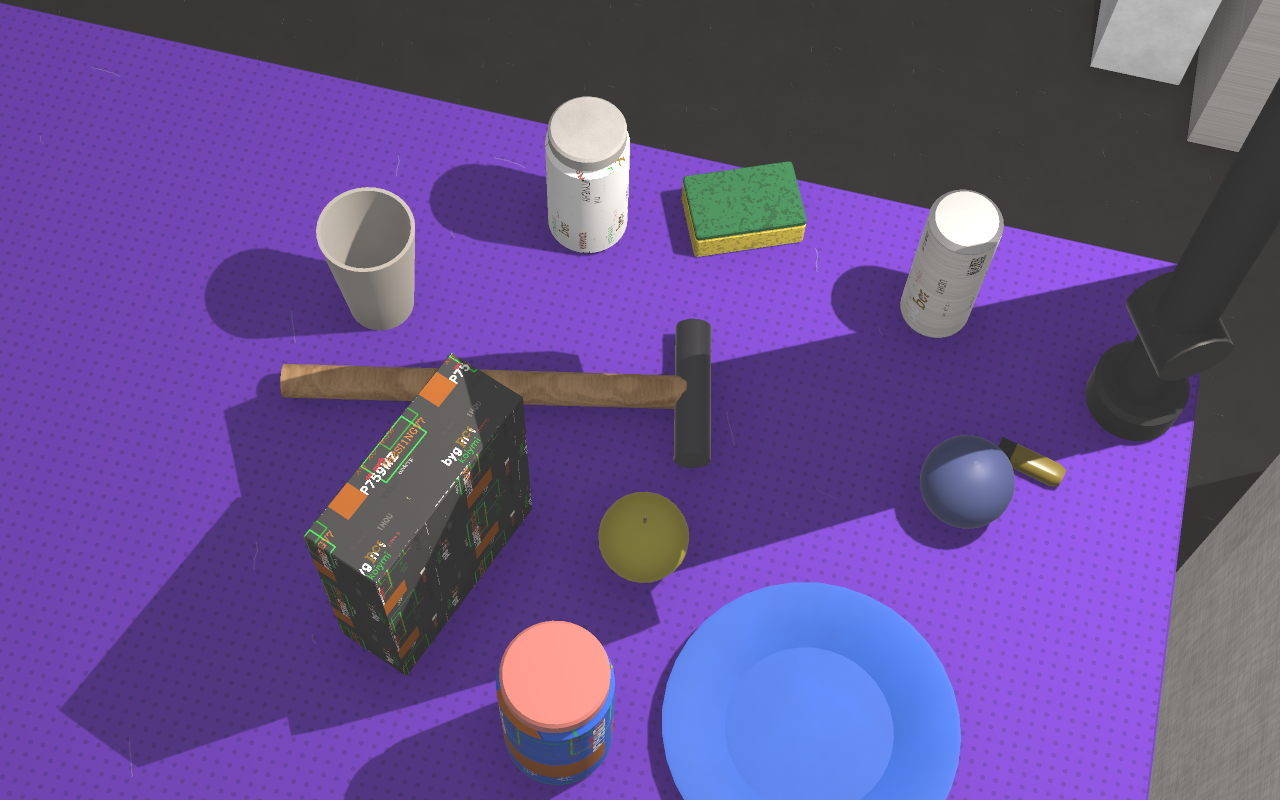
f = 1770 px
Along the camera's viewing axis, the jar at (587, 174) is 1.27 m out.
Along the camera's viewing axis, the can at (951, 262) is 1.25 m out.
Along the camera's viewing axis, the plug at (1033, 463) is 1.29 m out.
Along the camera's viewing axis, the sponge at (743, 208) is 1.36 m out.
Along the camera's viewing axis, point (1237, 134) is 2.48 m out.
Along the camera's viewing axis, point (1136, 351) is 1.25 m out.
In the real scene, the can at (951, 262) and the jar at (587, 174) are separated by 0.27 m, point to point.
